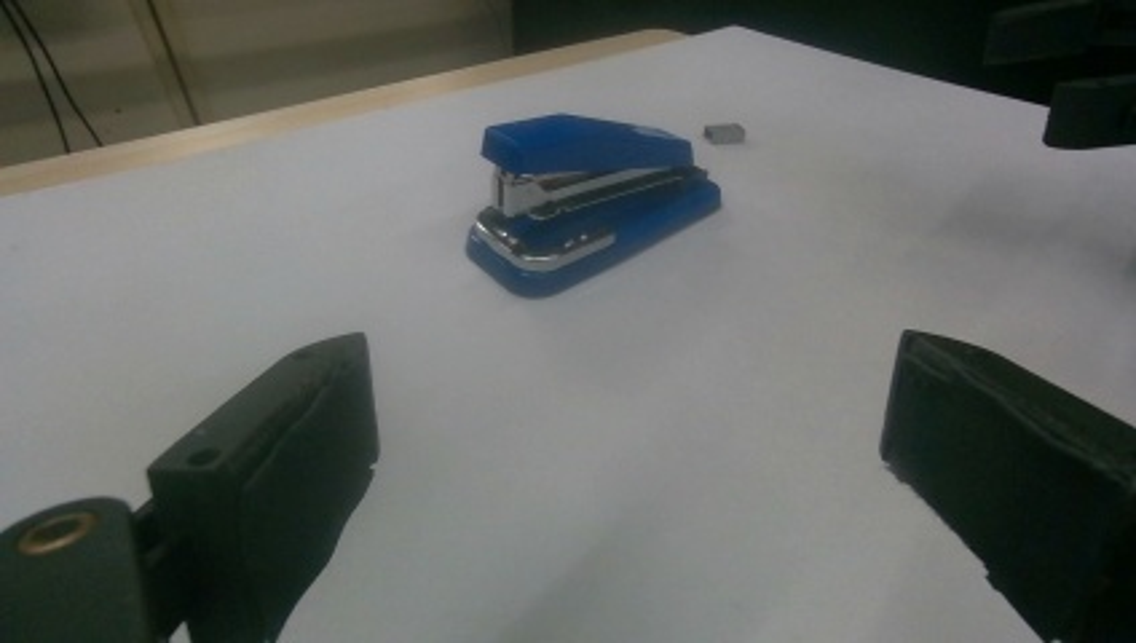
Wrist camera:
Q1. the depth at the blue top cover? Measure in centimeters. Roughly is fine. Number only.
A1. 23

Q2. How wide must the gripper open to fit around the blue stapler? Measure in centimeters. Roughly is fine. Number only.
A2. 7

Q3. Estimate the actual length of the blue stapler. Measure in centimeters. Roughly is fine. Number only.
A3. 11

